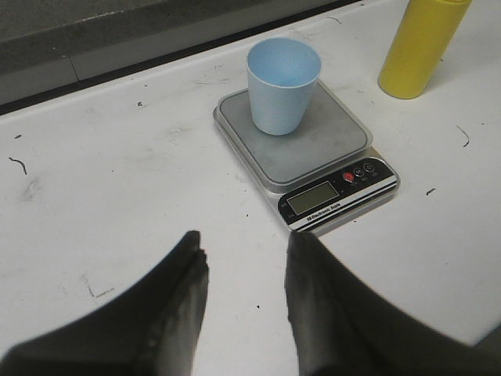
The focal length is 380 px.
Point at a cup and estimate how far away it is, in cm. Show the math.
Position in the image: (284, 66)
Opposite edges: (284, 37), (284, 134)
Span in pixels = 134 - 37 = 97 px
Real span ≈ 10.1 cm
Depth = focal length · real span / span in pixels = 380 · 10.1 / 97 = 39.6 cm
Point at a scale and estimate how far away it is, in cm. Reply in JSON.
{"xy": [321, 175], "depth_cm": 42.3}
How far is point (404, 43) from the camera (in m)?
0.48
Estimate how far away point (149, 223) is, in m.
0.41
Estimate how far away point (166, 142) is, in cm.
47.1
